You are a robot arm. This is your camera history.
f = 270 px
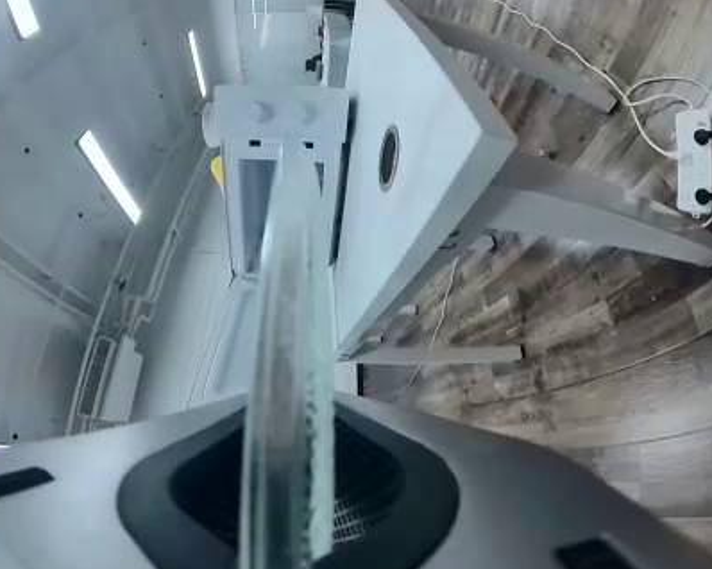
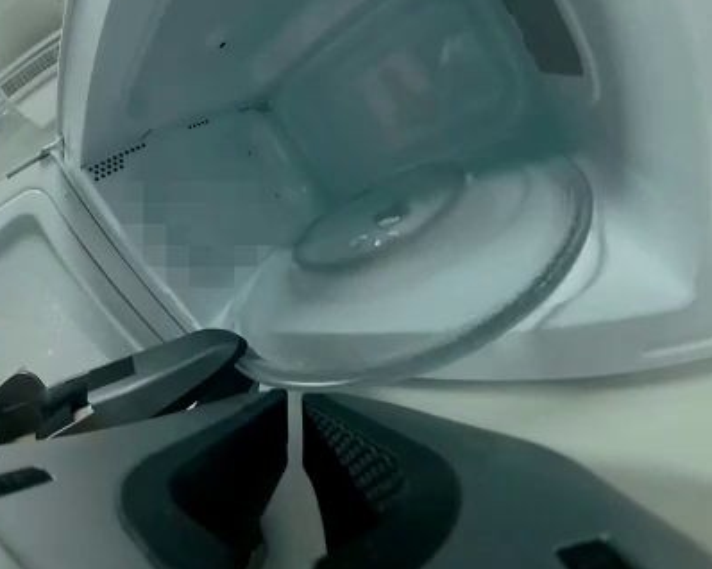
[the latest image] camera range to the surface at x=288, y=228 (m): 0.32
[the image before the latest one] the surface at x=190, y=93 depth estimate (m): 3.75
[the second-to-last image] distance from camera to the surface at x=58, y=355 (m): 1.74
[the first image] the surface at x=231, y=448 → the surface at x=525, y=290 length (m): 1.12
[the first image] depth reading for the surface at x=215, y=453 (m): 0.06
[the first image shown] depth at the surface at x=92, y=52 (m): 1.52
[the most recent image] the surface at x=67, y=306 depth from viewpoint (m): 0.13
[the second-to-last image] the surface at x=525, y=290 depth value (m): 0.97
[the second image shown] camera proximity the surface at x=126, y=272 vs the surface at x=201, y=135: surface at x=126, y=272
